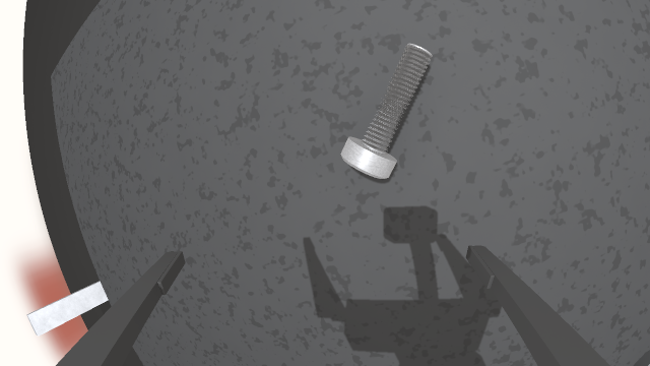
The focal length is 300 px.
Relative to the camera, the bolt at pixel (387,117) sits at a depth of twenty centimetres.
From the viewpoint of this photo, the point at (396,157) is twenty-two centimetres away.
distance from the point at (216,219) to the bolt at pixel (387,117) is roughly twenty centimetres
